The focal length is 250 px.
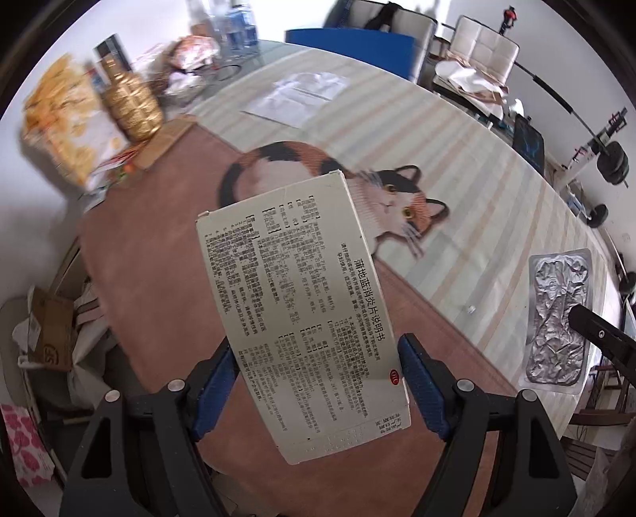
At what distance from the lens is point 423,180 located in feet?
0.98

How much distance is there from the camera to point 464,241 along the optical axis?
270 millimetres

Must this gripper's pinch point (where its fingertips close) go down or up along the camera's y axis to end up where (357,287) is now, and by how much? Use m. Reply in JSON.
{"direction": "up", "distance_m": 0.027}

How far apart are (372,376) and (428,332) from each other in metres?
0.17

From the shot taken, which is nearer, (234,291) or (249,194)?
(234,291)

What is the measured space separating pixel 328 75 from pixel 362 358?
520mm

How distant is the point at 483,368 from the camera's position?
222 millimetres

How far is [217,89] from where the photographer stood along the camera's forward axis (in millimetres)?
385

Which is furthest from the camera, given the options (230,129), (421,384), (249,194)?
(230,129)

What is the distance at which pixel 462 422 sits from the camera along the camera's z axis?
0.166 feet

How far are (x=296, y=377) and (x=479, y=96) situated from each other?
1.44 metres

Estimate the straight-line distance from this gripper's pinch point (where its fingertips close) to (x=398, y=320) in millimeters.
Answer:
142

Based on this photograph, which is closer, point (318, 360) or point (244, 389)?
point (318, 360)

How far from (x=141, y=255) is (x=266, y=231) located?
0.936ft

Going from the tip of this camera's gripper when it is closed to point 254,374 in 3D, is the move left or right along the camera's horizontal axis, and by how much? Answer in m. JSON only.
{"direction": "left", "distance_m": 0.027}

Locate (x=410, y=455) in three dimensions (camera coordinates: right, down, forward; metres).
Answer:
(0.100, 0.203, 0.196)

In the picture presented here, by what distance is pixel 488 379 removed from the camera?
21.7cm

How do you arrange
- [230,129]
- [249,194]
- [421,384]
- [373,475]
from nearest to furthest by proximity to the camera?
[421,384], [373,475], [249,194], [230,129]

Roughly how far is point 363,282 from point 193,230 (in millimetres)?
262

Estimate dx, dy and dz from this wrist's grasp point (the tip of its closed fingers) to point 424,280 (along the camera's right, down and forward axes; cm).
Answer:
(11.8, -2.2, 12.6)

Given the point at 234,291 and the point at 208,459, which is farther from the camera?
the point at 208,459

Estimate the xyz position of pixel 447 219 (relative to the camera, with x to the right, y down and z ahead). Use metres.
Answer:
(0.164, -0.064, 0.279)

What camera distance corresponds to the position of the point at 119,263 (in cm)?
27.0

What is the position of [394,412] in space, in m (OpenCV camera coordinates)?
(0.035, 0.068, 0.097)

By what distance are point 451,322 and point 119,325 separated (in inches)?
16.52

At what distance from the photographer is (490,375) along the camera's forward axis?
218mm

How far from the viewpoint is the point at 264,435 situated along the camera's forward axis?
20.9cm
